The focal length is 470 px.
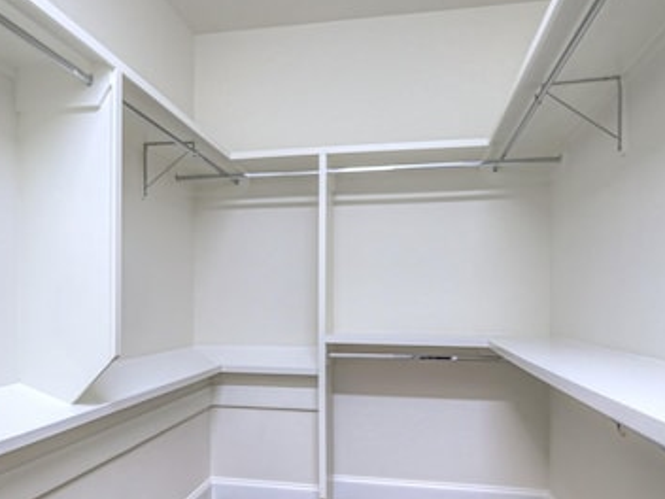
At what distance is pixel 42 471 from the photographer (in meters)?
1.30

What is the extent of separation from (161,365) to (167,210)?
0.81m

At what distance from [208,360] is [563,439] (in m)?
1.83

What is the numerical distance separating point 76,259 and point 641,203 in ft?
5.91

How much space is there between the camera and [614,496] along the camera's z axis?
1649 millimetres

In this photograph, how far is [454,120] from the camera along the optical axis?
2.73 metres

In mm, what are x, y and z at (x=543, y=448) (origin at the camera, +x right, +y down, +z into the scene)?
(1108, 1069, 2460)

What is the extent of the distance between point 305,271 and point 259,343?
1.62 feet

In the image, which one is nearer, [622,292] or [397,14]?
[622,292]

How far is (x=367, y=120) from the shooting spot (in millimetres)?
2789

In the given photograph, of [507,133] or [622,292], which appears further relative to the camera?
[507,133]

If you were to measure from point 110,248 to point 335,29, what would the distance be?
6.67ft

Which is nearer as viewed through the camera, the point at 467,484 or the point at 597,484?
the point at 597,484

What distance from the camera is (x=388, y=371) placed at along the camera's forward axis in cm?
261

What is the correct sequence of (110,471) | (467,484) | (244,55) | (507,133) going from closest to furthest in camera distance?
(110,471) < (507,133) < (467,484) < (244,55)

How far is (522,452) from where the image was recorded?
2471 mm

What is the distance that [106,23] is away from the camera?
6.87ft

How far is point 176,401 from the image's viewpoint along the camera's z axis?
216 centimetres

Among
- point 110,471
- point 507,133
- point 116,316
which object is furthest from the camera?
point 507,133

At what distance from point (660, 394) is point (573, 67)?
1075mm

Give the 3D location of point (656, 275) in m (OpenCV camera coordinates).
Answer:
(0.97, 0.09, 1.49)

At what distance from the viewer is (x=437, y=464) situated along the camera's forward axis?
252cm

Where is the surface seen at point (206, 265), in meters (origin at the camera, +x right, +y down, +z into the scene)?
(-0.75, 0.11, 2.76)
